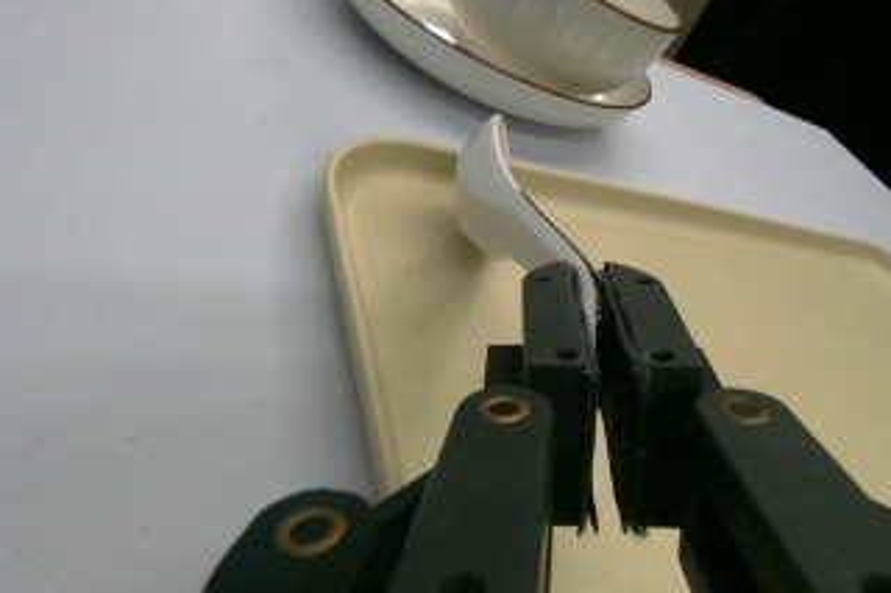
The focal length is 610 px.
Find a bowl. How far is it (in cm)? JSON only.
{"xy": [561, 1], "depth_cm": 23.7}
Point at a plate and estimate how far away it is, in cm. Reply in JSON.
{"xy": [421, 32], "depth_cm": 23.9}
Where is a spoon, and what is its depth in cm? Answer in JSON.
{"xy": [497, 204], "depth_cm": 15.6}
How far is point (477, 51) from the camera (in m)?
0.28
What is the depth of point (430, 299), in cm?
17.5
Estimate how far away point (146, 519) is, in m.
0.10
